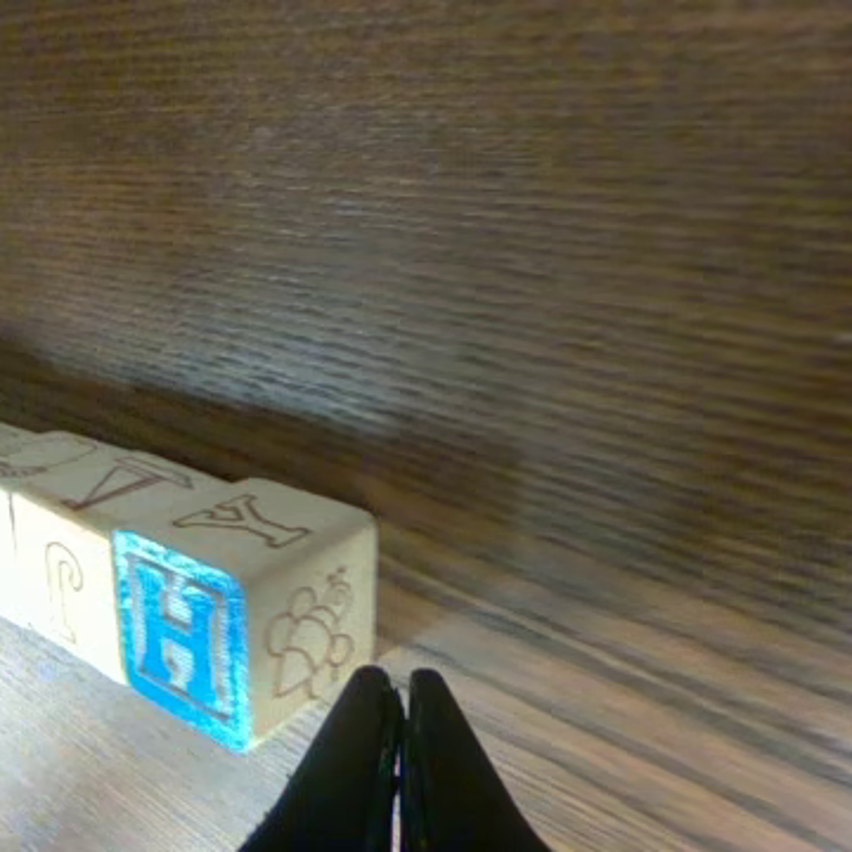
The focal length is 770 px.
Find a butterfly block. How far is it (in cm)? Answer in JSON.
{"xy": [244, 569], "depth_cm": 11.1}
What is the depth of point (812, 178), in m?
0.083
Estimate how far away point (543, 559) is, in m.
0.113
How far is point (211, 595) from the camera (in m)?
0.111
